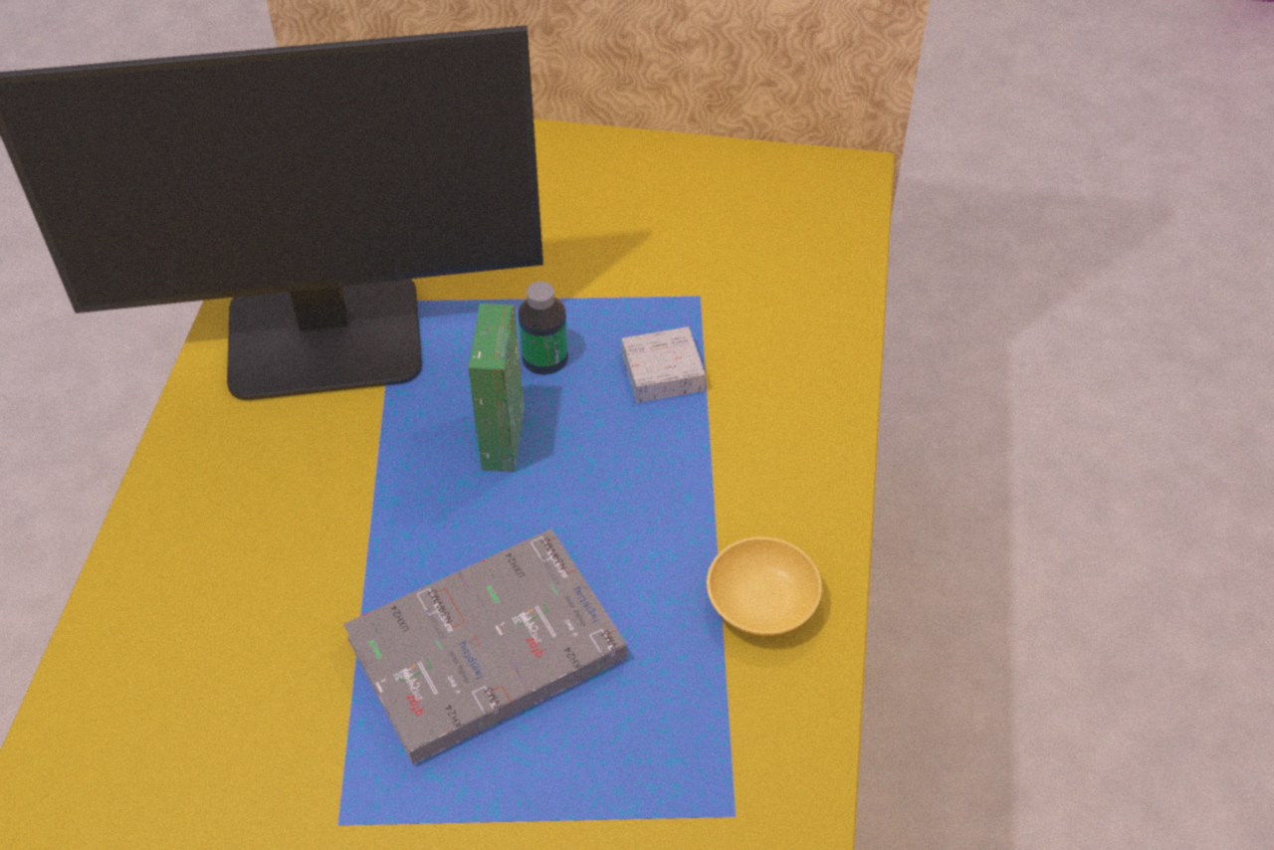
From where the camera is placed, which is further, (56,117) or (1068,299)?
(1068,299)

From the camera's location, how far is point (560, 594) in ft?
4.940

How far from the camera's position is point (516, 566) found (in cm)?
152.7

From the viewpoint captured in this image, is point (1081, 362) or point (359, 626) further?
point (1081, 362)

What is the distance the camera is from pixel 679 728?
1443mm

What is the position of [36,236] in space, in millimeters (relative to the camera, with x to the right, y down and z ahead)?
(-1116, -350, 2804)

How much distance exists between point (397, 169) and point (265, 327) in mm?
300

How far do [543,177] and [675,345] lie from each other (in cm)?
35.8

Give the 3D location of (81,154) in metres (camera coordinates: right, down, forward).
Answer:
(-0.554, -0.269, 1.502)

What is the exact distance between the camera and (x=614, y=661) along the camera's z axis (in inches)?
58.34

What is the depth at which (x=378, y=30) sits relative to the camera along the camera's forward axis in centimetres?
193.4

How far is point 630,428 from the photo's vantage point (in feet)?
5.496

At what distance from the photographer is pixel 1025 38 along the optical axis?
10.435 feet

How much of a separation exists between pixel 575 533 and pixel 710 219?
0.504 metres

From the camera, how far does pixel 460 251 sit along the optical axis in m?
1.679

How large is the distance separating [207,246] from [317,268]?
0.390ft

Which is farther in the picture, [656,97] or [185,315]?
[185,315]
